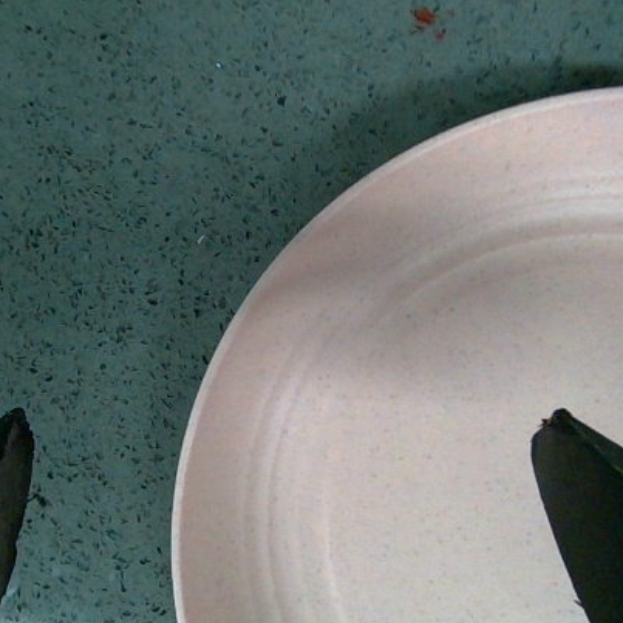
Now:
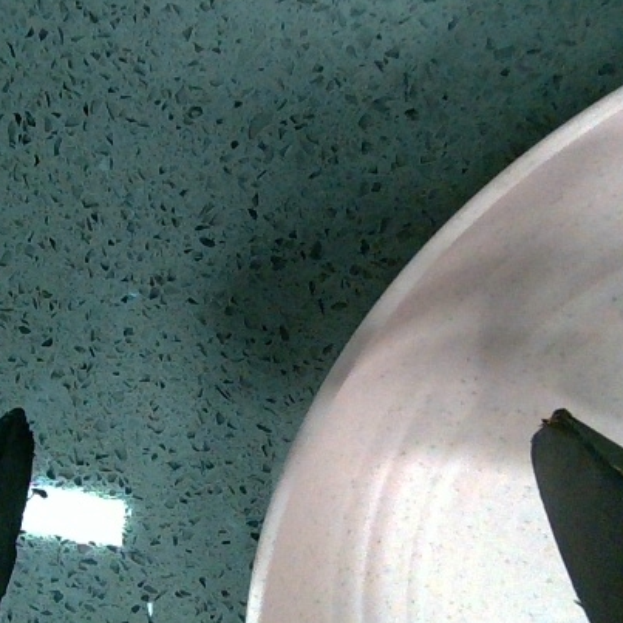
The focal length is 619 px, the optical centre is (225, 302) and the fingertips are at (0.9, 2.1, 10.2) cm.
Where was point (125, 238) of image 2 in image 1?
[100, 303]
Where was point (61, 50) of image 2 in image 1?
[58, 189]
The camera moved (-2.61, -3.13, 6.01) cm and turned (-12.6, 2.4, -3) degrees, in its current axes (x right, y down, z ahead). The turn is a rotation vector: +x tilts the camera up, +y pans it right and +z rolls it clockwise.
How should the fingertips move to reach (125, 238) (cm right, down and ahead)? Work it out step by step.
In image 1: (100, 303)
Lens distortion: small
With the camera's turn undone = (100, 303) rotated by (12.6, -2.4, 3) degrees = (73, 156)
Disparity in y = 156 - 238 = -82 px
Pixels from centre = 156 - 302 = -146 px
Depth = (focal length * move down - pixels from centre * move ahead) / disparity = (619 * (-3.13) - (-146) * 6.01) / (-82) = (-1937.47 - (-877.46)) / (-82) = -1060.01 / (-82) = 12.9 cm
Right of the camera = (x - centre x) * depth / focal length = (125 - 225) * 12.9 / 619 = -2.1 cm
Down from the camera = (y - centre y) * depth / focal length = (238 - 302) * 12.9 / 619 = -1.3 cm
From the fingertips = (right, down, depth) - fingertips = (-2.1, -1.3, 12.9) - (0.9, 2.1, 10.2) = (-3.0, -3.4, 2.7) cm
Between the fingers? no
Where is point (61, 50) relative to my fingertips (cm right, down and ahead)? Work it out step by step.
In image 1: (58, 189)
Lens distortion: small
With the camera's turn undone = (58, 189) rotated by (12.6, -2.4, 3) degrees = (27, 27)
Disparity in x = 27 - 61 = -34 px
Pixels from centre = 27 - 225 = -198 px
Depth = (focal length * move right - pixels from centre * move ahead) / disparity = (619 * (-2.61) - (-198) * 6.01) / (-34) = (-1615.59 - (-1189.98)) / (-34) = -425.61 / (-34) = 12.5 cm
Right of the camera = (x - centre x) * depth / focal length = (61 - 225) * 12.5 / 619 = -3.3 cm
Down from the camera = (y - centre y) * depth / focal length = (50 - 302) * 12.5 / 619 = -5.1 cm
From the fingertips = (right, down, depth) - fingertips = (-3.3, -5.1, 12.5) - (0.9, 2.1, 10.2) = (-4.2, -7.2, 2.3) cm
Between the fingers? no
